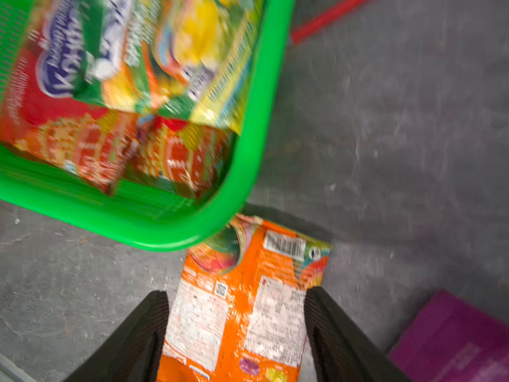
If you want to line up with the green basket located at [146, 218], is it a left or a right move?
Left
Determine the axial distance between the fingertips and the orange bag located at [235, 329].
5.3 cm
How far in front of the tool tip does the purple bag located at [455, 345] sit along the approach axis, ignoring sideways offset?
1.6 cm
What is the distance between the camera and the green basket?
15.5 cm
How big is the sideways gap from the hand to the purple bag located at [455, 345], and which way?
Right 13.5 cm
Which way, up or down in its own camera frame, should the end effector shift to point directly at the orange bag located at [235, 329]?
Down
